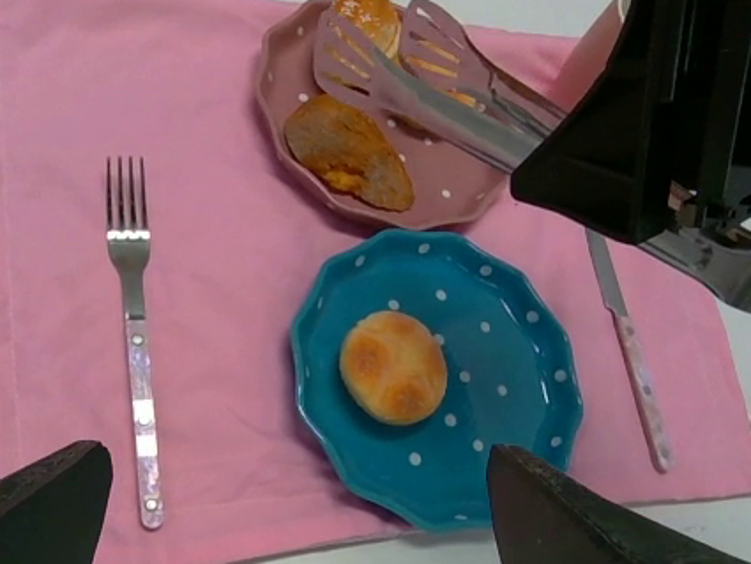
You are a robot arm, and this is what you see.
Query: Left of the end effector or right of it, where's the pink dotted plate at <458, 186>?
Result: right
Query: Relative to where the hand is now, is the blue dotted plate at <513, 382> left or right?
Result: right
Query: Is the fork at <128, 221> further left than the gripper is? Reply YES or NO.
Result: YES.
Query: Relative to where the hand is now, is the round golden roll at <394, 372> left or right?
Result: right
Query: How far is the round golden roll at <394, 372> in front of your fingers, counting only the direction they point, in centimetres? Leave out the unit.
Result: 16.9
